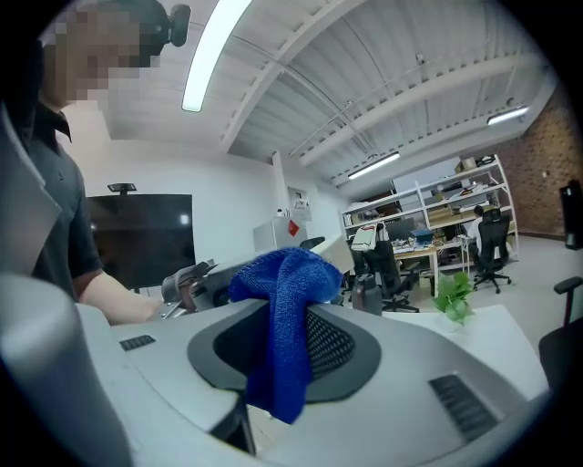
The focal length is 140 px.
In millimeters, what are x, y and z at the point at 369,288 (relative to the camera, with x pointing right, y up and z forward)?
(345, -242, 507)

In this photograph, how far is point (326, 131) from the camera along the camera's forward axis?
6.506 ft

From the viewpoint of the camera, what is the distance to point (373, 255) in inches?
59.36

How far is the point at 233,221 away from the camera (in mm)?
1750

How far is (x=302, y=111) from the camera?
156.1cm

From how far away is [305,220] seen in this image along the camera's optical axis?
7.687 feet

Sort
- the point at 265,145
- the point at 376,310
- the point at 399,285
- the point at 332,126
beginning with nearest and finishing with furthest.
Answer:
the point at 376,310
the point at 399,285
the point at 332,126
the point at 265,145

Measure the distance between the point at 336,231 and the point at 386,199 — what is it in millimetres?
1387

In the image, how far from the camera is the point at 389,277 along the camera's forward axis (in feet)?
4.367

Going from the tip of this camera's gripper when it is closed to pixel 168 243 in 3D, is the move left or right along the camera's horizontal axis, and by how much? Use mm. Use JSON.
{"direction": "left", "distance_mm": 887}

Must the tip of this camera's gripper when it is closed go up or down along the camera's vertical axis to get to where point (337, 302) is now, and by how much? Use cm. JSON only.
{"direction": "down", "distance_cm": 44.3}

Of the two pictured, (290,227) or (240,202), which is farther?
(240,202)

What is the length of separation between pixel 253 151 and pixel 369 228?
2235 mm

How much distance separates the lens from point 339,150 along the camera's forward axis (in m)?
2.484

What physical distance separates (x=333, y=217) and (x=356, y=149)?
1.657m

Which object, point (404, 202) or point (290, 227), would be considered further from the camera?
point (404, 202)

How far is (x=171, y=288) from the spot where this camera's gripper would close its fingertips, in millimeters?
113

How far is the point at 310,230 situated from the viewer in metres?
2.381

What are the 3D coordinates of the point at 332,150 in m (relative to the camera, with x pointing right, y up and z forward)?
(0.906, 1.639, 2.510)

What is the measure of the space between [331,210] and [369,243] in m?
2.099

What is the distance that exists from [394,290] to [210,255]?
2154 millimetres

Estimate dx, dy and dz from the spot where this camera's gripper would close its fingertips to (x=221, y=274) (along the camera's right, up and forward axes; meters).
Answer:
(-0.060, 0.010, 0.022)

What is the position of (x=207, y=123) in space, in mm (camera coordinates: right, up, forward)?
(-1088, 1459, 1424)

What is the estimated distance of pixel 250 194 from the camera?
200.0 centimetres

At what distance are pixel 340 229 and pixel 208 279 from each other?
3598 millimetres

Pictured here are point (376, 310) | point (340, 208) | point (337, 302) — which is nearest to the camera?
point (376, 310)

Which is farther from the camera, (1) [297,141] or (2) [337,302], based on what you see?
(1) [297,141]
